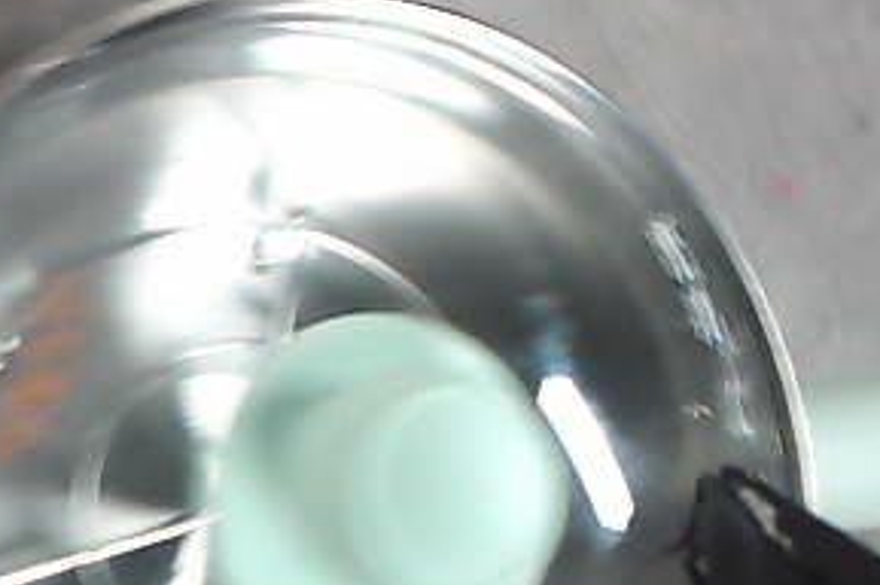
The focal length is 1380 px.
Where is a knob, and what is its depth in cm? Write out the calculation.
Pixel: (385, 501)
Edge pixels: (230, 435), (541, 584)
Size in pixels = √((541 − 230)² + (584 − 435)²) = 345 px
Actual size ≈ 4.4 cm
Depth = focal length × actual size ÷ size in pixels = 1380 × 4.4 ÷ 345 = 17.6 cm
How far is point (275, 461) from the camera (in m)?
0.18
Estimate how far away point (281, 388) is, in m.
0.18
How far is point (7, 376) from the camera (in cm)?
21.3
